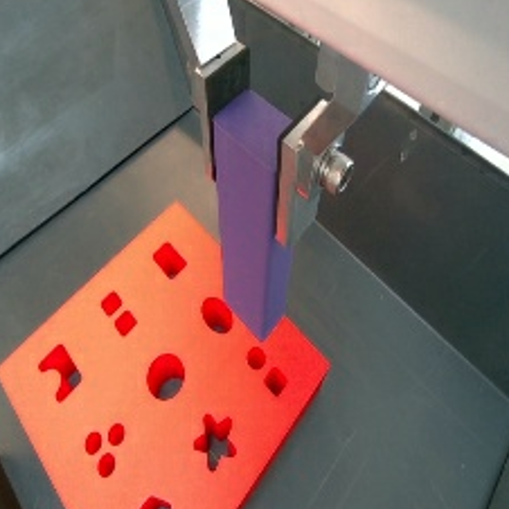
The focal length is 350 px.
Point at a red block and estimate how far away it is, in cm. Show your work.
Pixel: (129, 397)
Opposite edges: (66, 305), (246, 494)
Span in the image = sqrt((246 - 66)^2 + (494 - 305)^2) = 261 px
Physical span: about 22.7 cm
Distance from the camera = focal length * physical span / span in the image = 350 * 22.7 / 261 = 30.4 cm
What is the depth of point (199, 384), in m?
0.33
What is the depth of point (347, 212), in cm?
44.3
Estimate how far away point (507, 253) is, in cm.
32.8
